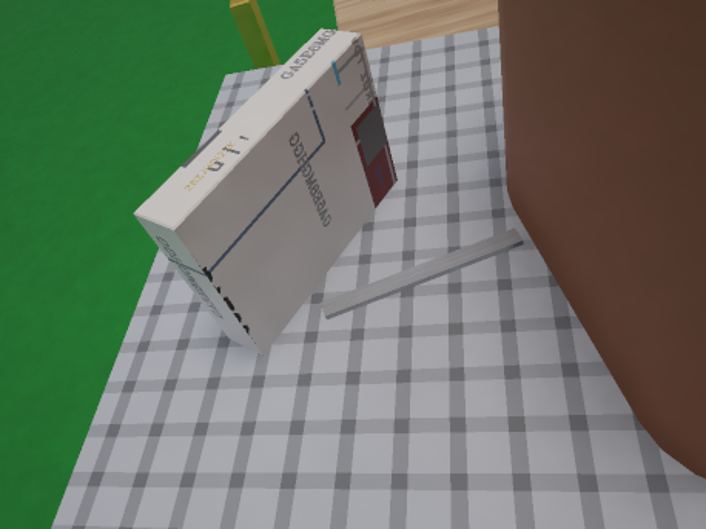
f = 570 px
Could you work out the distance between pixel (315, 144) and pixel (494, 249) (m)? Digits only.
0.101
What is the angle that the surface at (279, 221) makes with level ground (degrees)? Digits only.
90
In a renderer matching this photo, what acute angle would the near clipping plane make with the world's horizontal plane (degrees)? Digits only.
42
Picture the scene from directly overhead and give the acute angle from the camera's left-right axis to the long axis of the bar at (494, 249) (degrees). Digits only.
16
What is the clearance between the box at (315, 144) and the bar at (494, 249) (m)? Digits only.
0.010
